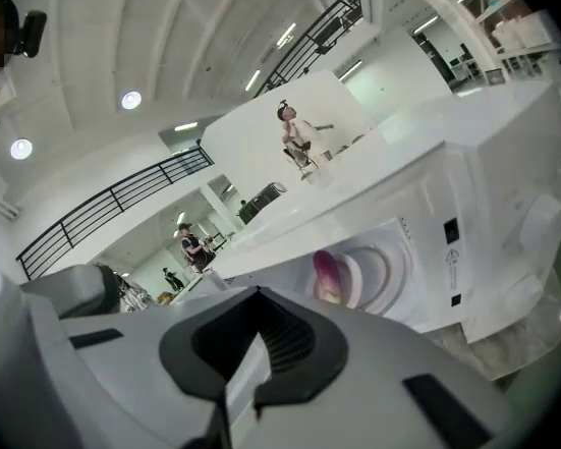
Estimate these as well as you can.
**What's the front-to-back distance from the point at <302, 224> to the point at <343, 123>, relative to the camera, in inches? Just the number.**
84.6

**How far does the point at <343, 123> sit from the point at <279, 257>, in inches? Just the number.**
116.7

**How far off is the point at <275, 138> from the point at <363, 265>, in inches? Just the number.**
129.2

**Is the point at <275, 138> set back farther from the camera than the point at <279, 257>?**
Yes

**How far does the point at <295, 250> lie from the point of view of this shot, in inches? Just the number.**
5.8

